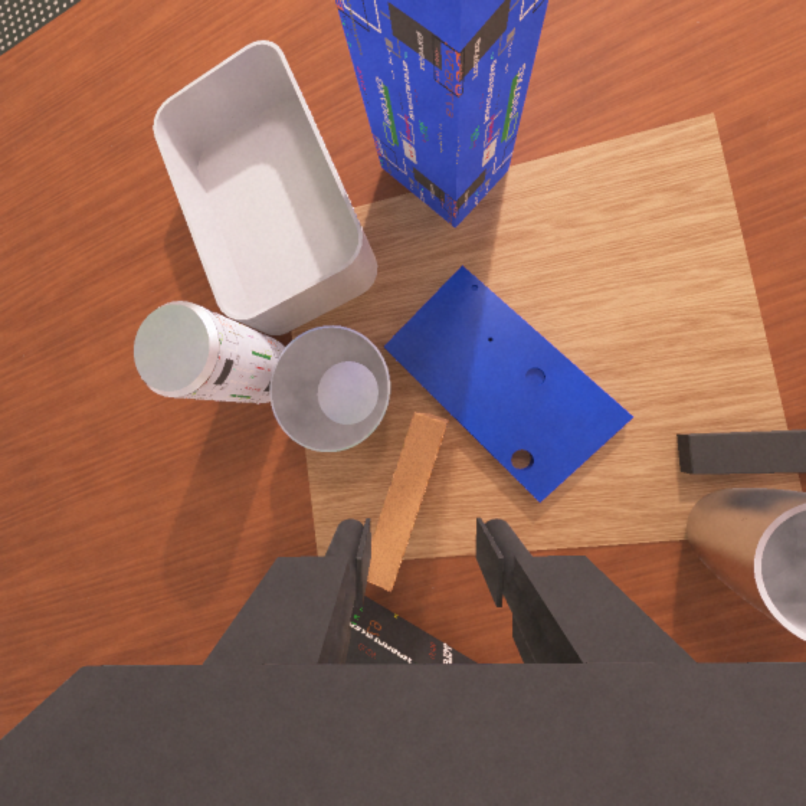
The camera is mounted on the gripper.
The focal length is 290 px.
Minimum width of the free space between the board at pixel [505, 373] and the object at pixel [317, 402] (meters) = 0.018
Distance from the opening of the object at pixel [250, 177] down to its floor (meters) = 0.050
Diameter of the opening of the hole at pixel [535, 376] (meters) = 0.017
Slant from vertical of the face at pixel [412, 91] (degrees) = 0
